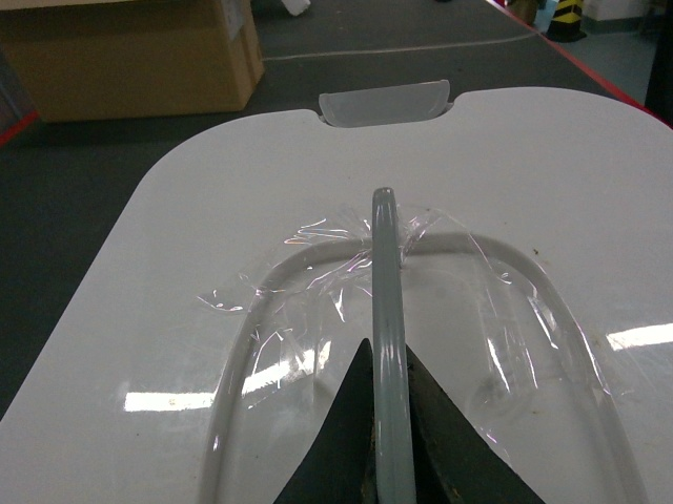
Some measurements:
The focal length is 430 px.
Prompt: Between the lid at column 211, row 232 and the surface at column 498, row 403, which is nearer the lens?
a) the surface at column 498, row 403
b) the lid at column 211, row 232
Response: a

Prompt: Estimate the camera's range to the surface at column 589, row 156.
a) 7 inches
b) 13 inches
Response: a

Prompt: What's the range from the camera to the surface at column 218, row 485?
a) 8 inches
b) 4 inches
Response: b

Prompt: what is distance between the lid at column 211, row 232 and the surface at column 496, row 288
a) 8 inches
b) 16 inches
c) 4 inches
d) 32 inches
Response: c

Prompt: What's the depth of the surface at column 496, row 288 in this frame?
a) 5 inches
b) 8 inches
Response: a

